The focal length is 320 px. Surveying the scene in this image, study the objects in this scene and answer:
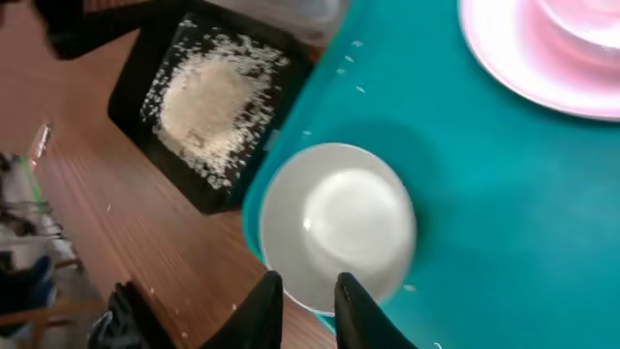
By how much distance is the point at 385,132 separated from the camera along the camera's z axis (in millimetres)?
262

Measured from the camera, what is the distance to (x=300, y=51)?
319 millimetres

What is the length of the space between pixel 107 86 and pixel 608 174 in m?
0.634

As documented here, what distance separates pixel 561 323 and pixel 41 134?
0.841m

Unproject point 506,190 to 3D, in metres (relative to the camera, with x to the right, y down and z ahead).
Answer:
(0.136, 0.012, 0.213)

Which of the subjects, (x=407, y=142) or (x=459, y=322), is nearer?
(x=459, y=322)

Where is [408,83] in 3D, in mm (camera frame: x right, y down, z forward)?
(83, -74, 258)

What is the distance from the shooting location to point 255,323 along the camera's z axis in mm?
63

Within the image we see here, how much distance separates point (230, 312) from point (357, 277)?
14.9cm

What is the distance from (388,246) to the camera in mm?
241

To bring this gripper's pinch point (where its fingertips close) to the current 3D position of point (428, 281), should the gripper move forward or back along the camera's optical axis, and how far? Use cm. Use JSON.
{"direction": "forward", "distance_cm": 13.3}

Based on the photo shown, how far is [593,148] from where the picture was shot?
19.3 cm

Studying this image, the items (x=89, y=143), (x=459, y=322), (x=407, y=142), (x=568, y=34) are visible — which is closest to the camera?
(x=568, y=34)

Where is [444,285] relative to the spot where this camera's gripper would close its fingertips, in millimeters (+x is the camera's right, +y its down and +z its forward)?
(98, 45, 128)

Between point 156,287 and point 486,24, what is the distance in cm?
42.9

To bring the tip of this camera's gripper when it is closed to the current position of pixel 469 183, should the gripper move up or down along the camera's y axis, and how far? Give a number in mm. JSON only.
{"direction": "up", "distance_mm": 27}

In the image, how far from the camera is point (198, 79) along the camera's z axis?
0.397 m

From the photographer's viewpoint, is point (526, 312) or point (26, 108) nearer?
point (526, 312)

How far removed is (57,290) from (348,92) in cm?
215.1

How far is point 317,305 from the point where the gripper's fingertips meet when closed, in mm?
141

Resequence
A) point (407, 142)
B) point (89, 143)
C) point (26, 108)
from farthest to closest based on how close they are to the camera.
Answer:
point (26, 108) > point (89, 143) > point (407, 142)

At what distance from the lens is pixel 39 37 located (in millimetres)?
588

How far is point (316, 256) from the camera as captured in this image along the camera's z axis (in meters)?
0.270

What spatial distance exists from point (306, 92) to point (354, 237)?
5.37 inches

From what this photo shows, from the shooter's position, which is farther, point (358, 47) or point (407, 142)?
point (358, 47)

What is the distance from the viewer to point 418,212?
0.239 metres

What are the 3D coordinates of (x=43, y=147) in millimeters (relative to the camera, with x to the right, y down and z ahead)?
(-524, -50, 617)
